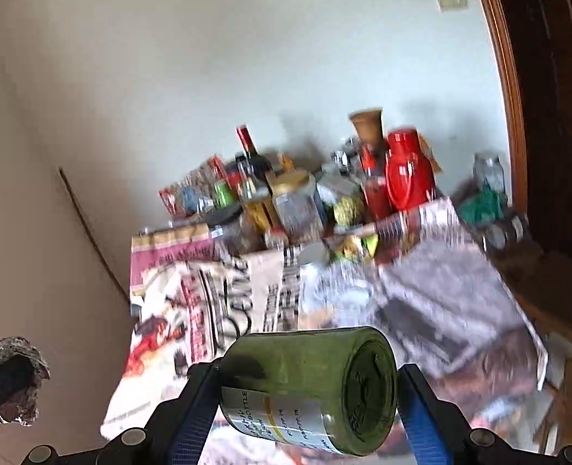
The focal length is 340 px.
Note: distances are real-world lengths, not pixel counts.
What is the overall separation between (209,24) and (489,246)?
1.03m

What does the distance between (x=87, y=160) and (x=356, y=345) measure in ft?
4.02

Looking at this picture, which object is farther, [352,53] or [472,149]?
[472,149]

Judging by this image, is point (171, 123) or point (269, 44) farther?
point (171, 123)

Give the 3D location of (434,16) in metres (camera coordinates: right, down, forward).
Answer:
(0.400, -0.638, 0.749)

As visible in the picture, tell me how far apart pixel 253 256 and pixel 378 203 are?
0.31m

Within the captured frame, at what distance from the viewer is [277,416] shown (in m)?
0.10

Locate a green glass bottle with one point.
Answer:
(314, 391)

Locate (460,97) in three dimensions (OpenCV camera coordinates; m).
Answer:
(0.511, -0.429, 0.868)

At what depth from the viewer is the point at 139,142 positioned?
3.295ft

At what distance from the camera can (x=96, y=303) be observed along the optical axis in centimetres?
108.2

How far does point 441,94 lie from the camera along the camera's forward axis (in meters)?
0.87

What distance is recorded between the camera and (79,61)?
0.86 meters

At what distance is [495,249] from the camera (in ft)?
2.85

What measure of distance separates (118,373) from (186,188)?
712 mm

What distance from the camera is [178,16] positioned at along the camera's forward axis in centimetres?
80.6

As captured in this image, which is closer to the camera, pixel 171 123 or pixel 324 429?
pixel 324 429

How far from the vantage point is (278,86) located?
91.1 centimetres
